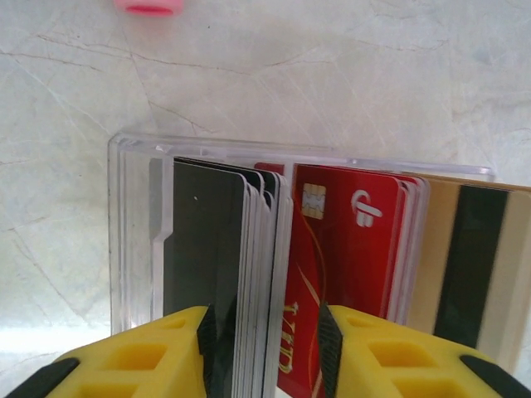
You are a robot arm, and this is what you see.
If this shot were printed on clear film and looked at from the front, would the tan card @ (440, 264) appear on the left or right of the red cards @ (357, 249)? right
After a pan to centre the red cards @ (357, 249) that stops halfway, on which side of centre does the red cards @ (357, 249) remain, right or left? right
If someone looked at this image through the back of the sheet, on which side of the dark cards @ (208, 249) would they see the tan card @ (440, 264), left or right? left
